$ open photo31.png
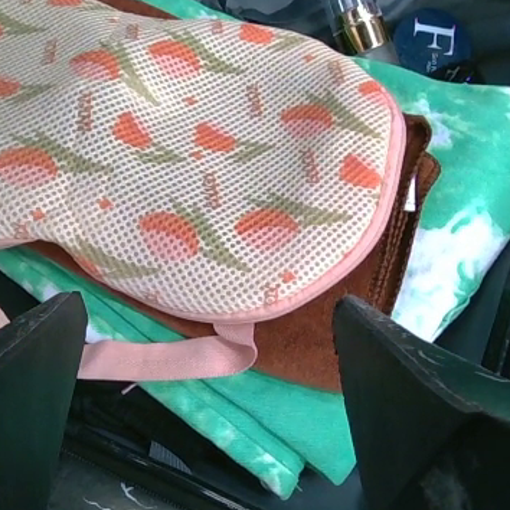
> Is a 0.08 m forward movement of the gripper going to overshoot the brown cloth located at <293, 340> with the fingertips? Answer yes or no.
Yes
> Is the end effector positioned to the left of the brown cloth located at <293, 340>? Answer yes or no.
Yes
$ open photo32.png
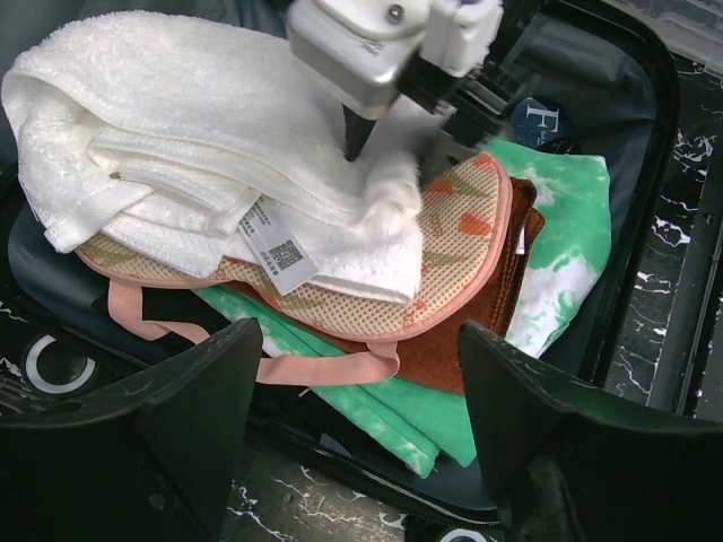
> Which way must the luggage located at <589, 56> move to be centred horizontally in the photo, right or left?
Left
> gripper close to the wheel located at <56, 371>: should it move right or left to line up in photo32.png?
Left
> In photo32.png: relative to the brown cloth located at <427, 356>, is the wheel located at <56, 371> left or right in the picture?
Left
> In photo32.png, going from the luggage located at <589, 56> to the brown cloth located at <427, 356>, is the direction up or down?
Down
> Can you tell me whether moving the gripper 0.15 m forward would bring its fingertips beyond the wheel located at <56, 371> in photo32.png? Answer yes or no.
Yes
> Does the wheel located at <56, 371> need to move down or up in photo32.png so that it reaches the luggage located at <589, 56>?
Up
